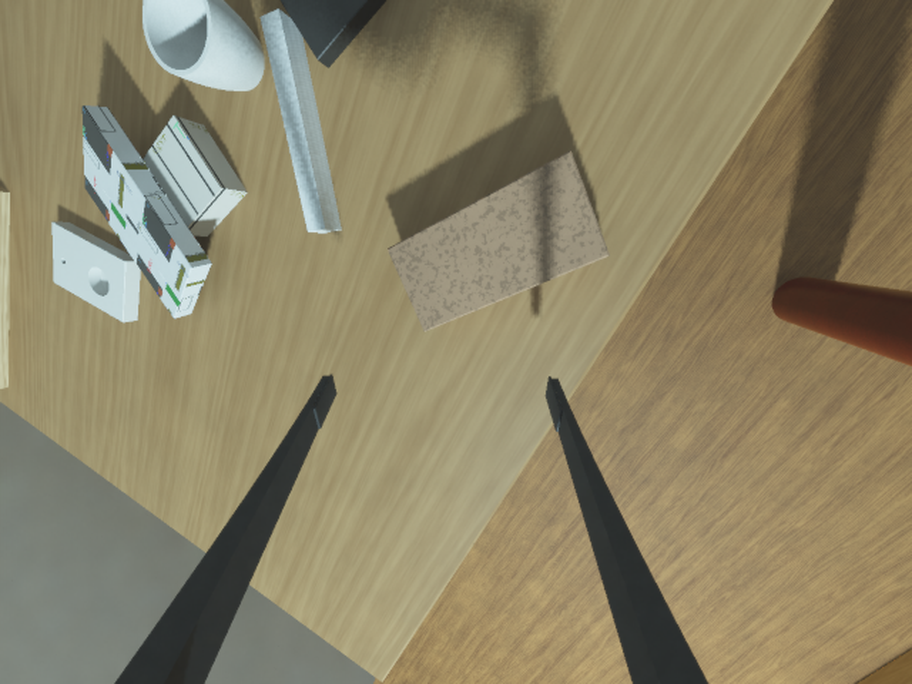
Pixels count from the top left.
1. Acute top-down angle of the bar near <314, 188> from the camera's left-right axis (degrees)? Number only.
82
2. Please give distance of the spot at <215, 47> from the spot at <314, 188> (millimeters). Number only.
76
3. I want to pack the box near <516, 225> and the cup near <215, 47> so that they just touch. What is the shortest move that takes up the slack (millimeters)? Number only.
127
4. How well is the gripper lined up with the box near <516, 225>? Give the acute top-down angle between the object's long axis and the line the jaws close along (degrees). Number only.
25
